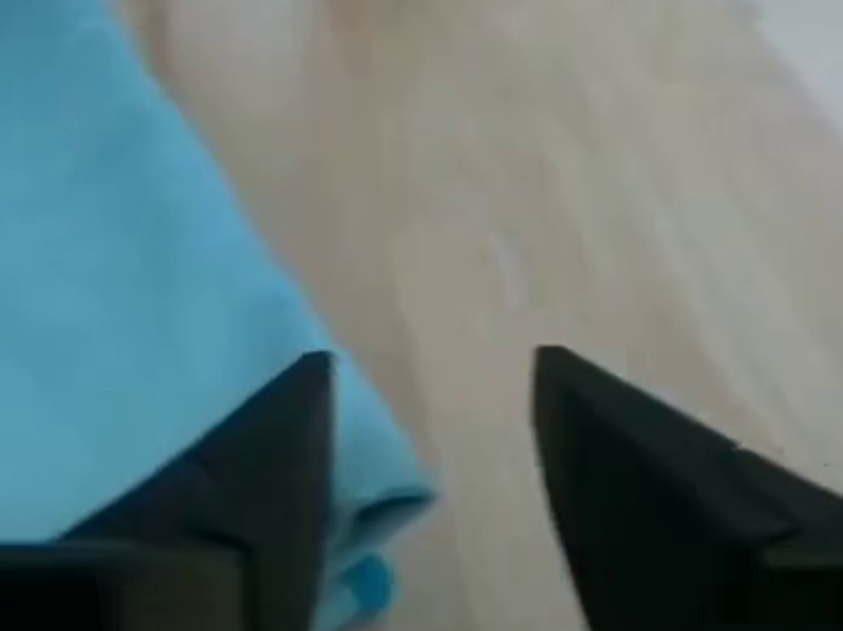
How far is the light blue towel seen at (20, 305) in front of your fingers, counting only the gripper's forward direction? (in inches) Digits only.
1.8
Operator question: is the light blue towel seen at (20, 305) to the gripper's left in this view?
Yes.
